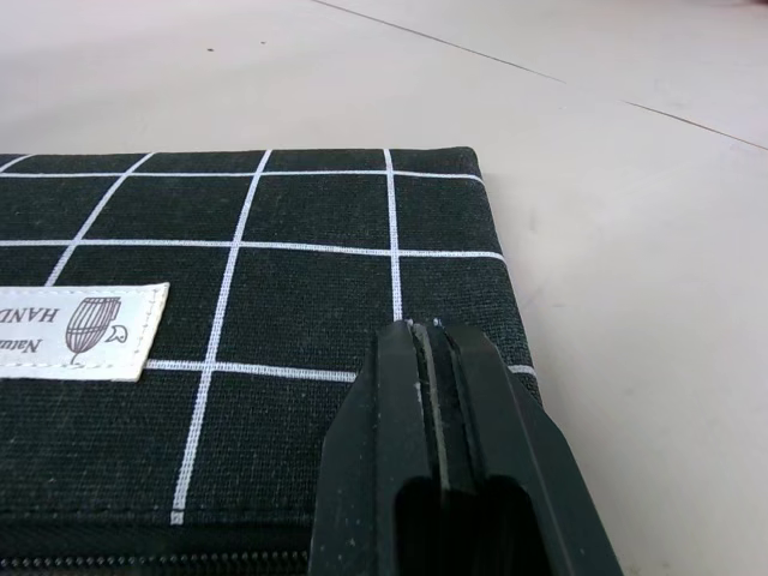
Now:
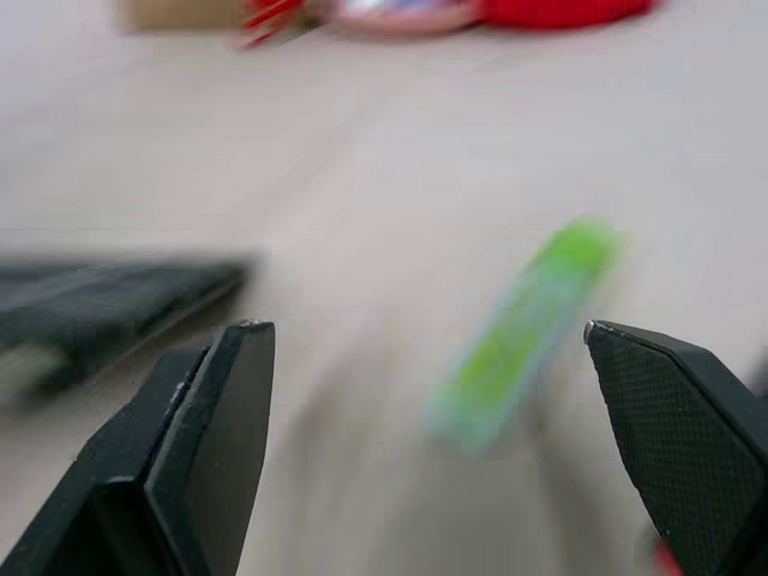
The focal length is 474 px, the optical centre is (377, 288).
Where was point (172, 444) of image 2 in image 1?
on the gripper
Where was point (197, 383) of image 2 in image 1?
on the gripper
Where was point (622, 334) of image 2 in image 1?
on the gripper
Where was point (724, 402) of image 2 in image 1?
on the gripper
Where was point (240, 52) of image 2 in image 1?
out of view
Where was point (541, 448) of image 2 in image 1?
out of view
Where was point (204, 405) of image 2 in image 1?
on the gripper
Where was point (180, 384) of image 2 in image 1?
on the gripper
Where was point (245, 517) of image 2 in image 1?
on the gripper
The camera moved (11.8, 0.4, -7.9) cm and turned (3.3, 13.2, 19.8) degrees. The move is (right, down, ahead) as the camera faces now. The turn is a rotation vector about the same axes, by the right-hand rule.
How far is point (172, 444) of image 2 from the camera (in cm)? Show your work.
Match in image 1: it moves with the camera, so can't triangulate
Depth by eye ≈ 5.8 cm
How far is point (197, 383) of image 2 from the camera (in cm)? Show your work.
Match in image 1: it moves with the camera, so can't triangulate
Depth by eye ≈ 6.7 cm
